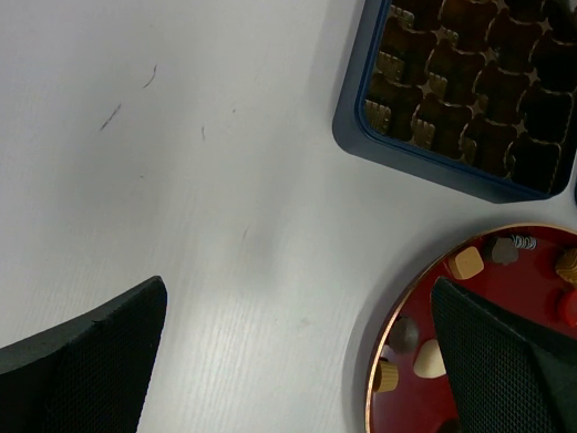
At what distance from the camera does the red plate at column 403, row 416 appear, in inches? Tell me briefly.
Roughly 14.4 inches.
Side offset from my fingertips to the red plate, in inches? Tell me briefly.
Something like 3.3 inches right.
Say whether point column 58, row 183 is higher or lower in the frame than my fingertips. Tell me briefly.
In the frame, point column 58, row 183 appears higher than the fingertips.
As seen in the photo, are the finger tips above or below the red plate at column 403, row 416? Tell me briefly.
In the photo, the finger tips are above the red plate at column 403, row 416.
